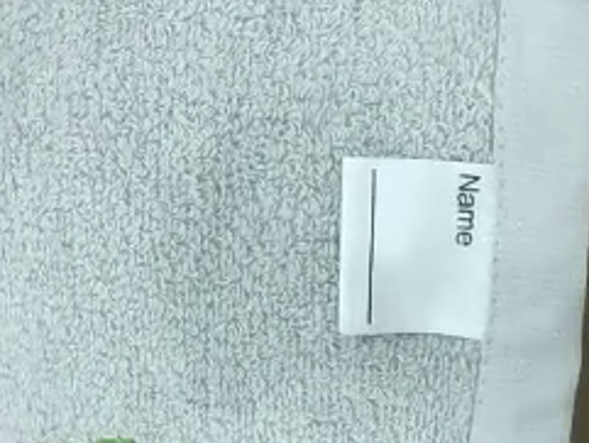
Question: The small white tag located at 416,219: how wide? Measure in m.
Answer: 0.027m.

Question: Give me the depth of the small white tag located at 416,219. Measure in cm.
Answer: 15.6cm.

